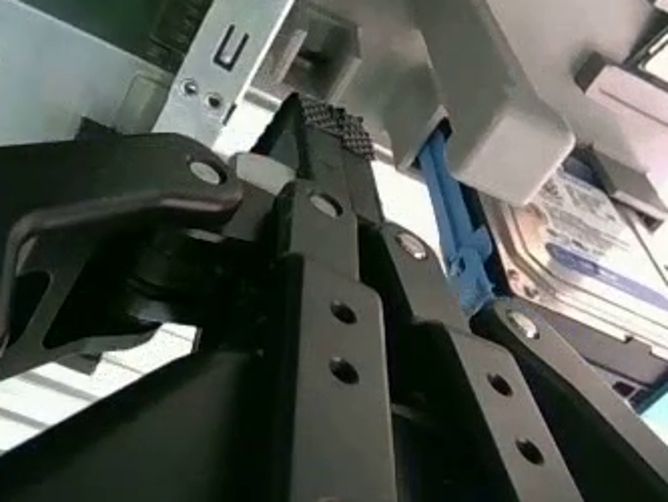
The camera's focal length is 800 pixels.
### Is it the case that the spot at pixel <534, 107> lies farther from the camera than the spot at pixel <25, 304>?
yes

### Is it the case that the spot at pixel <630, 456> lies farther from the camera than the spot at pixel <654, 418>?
no

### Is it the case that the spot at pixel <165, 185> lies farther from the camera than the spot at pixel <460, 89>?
no

